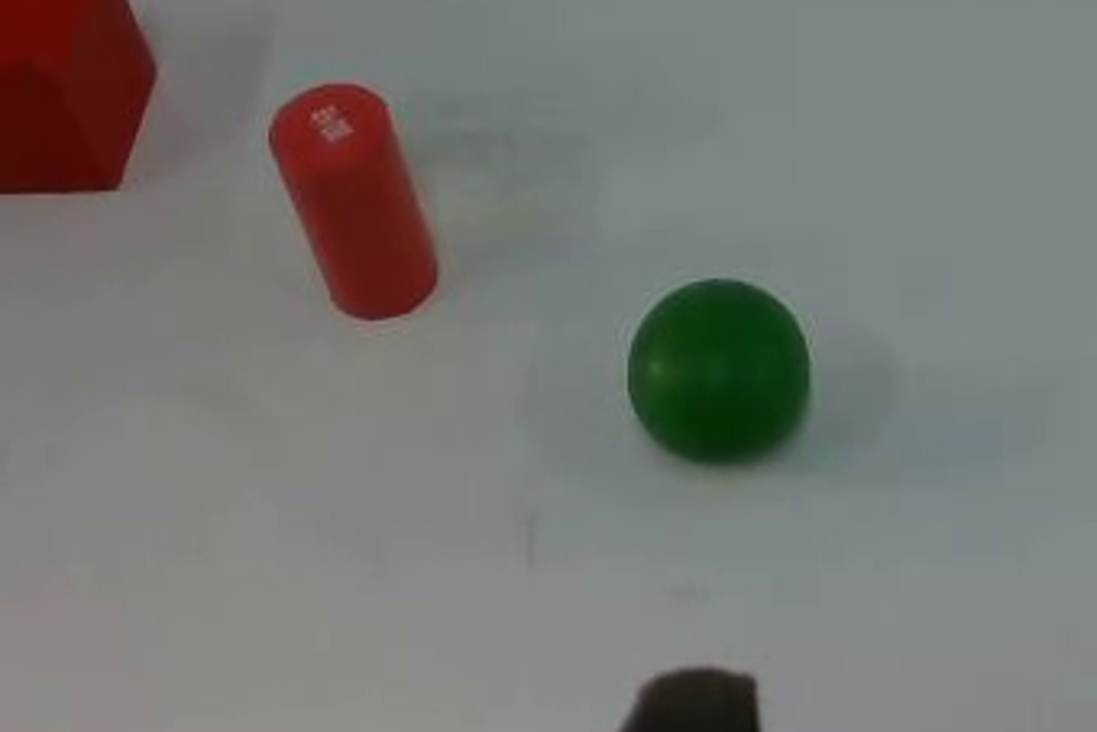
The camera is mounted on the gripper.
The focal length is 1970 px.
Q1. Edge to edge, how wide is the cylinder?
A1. 29 millimetres.

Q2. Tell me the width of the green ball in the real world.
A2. 43 millimetres.

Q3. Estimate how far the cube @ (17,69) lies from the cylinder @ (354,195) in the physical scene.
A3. 105 millimetres.

